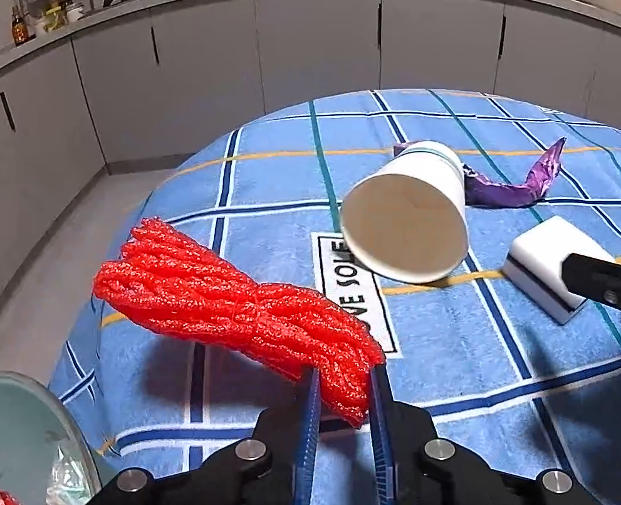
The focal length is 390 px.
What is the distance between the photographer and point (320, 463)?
0.134 metres

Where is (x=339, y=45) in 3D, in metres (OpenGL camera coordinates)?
(0.088, 0.716, -1.198)

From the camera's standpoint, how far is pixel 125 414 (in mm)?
157

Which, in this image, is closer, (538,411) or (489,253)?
(538,411)

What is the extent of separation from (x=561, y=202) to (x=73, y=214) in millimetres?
1682

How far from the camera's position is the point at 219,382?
16.5cm

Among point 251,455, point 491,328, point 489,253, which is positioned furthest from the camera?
point 489,253

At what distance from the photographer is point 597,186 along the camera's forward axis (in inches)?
11.50

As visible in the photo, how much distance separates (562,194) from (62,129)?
5.392 feet

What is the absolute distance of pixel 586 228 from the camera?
0.815 feet

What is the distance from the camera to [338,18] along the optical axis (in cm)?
113.3

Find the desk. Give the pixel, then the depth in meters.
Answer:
[467,371], 0.167 meters

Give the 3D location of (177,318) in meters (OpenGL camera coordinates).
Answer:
(-0.043, -0.021, -0.119)

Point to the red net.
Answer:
[241,308]

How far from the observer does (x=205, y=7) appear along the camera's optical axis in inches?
44.66

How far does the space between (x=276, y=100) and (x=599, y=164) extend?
1234mm

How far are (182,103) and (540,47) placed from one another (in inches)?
53.61

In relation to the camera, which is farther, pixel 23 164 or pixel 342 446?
pixel 23 164

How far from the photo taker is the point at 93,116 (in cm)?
145.0
